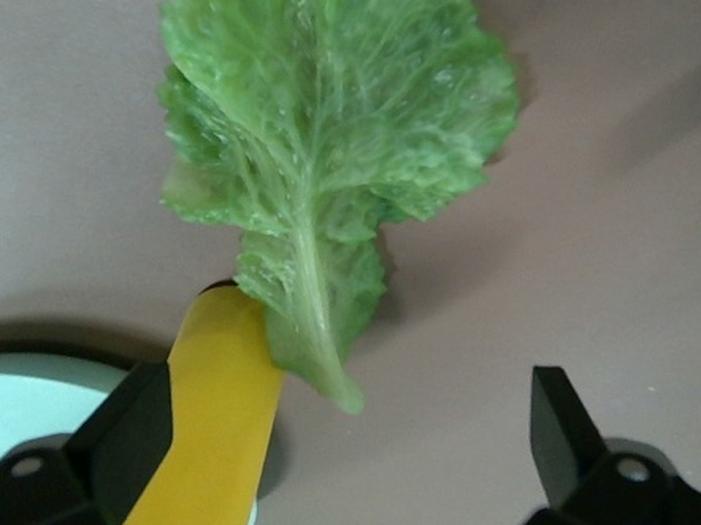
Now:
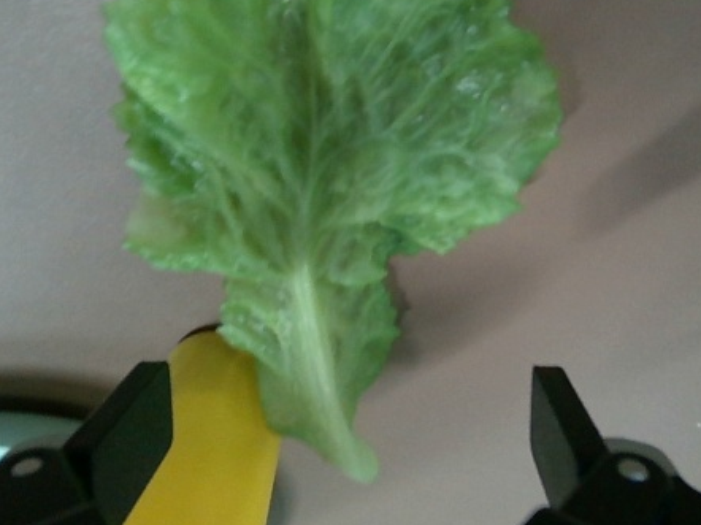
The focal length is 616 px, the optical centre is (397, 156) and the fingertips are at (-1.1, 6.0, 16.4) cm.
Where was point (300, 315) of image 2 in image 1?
[303, 264]
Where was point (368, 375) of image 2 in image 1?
[359, 323]
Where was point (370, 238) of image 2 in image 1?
[363, 204]
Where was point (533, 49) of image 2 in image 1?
[496, 49]
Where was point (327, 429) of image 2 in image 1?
[322, 363]
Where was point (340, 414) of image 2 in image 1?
[333, 351]
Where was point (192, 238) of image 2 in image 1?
[216, 198]
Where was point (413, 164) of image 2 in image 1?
[397, 139]
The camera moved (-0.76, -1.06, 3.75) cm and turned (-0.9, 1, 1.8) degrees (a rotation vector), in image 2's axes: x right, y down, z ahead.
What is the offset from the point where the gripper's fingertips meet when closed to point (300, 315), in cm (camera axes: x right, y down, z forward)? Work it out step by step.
In image 1: (303, 264)
Lens distortion: small
Without the rotation = (303, 264) rotated by (0.9, -1, -1.8) degrees = (296, 257)
Parallax in y = 257 - 315 = -58 px
Pixels from centre = 257 - 156 = 101 px
Depth = (focal length · move down - pixels from centre · move ahead) / parallax = (616 · (-1.06) - 101 · 3.75) / (-58) = (-652.96 - 378.75) / (-58) = -1031.71 / (-58) = 17.8 cm
Right of the camera = (x - centre x) · depth / focal length = (300 - 397) · 17.8 / 616 = -2.8 cm
Down from the camera = (y - centre y) · depth / focal length = (315 - 156) · 17.8 / 616 = 4.6 cm
Offset = (right, down, depth) - fingertips = (-2.8, 4.6, 17.8) - (-1.1, 6.0, 16.4) = (-1.7, -1.4, 1.4) cm
Between the fingers? no
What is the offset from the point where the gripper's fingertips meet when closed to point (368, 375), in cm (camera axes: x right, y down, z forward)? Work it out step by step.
In image 1: (359, 323)
Lens distortion: small
Without the rotation = (359, 323) rotated by (0.9, -1, -1.8) degrees = (353, 314)
Parallax in y = 314 - 375 = -61 px
Pixels from centre = 314 - 156 = 158 px
Depth = (focal length · move down - pixels from centre · move ahead) / parallax = (616 · (-1.06) - 158 · 3.75) / (-61) = (-652.96 - 592.5) / (-61) = -1245.46 / (-61) = 20.4 cm
Right of the camera = (x - centre x) · depth / focal length = (368 - 397) · 20.4 / 616 = -1.0 cm
Down from the camera = (y - centre y) · depth / focal length = (375 - 156) · 20.4 / 616 = 7.3 cm
Offset = (right, down, depth) - fingertips = (-1.0, 7.3, 20.4) - (-1.1, 6.0, 16.4) = (0.1, 1.3, 4.0) cm
Between the fingers? no
